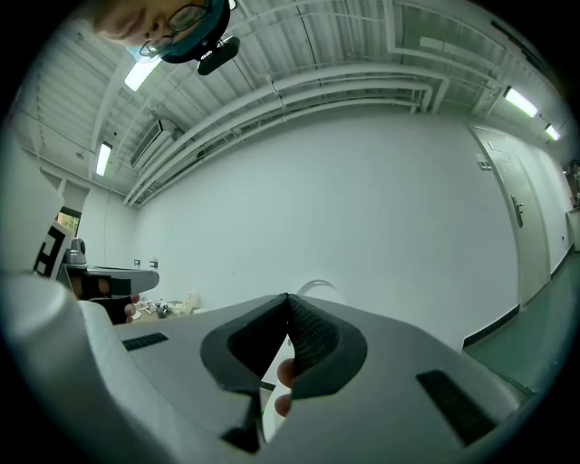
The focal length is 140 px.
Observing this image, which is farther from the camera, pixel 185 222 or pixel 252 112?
pixel 185 222

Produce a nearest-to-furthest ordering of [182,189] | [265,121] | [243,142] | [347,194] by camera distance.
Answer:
[347,194] < [265,121] < [243,142] < [182,189]

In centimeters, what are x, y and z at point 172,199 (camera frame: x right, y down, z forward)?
(-191.0, -47.4, 180.3)

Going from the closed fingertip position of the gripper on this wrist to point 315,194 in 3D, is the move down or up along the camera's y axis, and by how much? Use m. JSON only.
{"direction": "up", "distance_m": 0.314}

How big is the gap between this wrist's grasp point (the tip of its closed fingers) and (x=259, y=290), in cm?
98.9

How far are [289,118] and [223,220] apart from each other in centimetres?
121.5

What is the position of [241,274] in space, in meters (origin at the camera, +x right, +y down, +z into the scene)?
(-0.399, 0.374, 1.062)

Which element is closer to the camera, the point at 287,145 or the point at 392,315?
the point at 392,315

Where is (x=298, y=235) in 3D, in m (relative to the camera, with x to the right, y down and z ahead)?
(0.062, 0.045, 0.975)

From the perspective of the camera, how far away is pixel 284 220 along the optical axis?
1042 millimetres

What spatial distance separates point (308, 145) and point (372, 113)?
771 millimetres

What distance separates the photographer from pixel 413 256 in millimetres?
677

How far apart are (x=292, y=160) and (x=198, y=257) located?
1354 mm

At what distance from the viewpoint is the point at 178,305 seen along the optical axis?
969mm

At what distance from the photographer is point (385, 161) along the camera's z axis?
87.4cm

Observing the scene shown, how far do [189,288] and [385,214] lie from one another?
1.945 metres

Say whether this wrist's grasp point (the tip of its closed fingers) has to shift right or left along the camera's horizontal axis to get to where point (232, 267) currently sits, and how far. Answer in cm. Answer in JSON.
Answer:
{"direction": "left", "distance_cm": 48.9}

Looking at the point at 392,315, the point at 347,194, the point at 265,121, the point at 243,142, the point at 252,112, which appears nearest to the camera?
the point at 392,315

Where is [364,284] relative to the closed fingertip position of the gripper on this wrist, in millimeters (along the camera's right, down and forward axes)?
(468, 288, 642)

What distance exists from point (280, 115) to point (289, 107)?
12.7 cm

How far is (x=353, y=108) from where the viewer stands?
108.7 centimetres

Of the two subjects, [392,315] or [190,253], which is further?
[190,253]

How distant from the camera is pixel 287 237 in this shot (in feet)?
3.271

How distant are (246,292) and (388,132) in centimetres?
183.1

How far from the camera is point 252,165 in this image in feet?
4.314

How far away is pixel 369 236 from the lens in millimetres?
807

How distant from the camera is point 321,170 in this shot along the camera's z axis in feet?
3.401
